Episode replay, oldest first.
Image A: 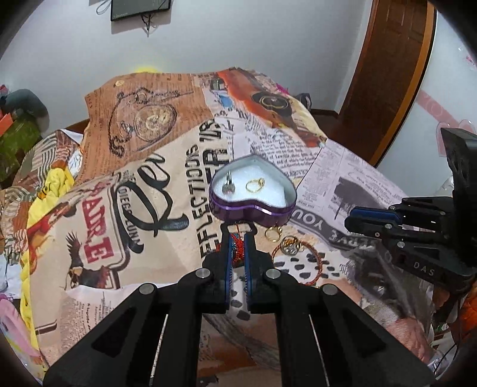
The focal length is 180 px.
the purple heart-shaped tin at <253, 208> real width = 10.1cm
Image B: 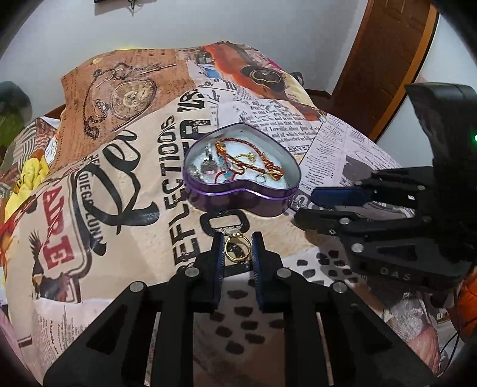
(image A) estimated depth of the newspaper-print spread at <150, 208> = 23.0cm
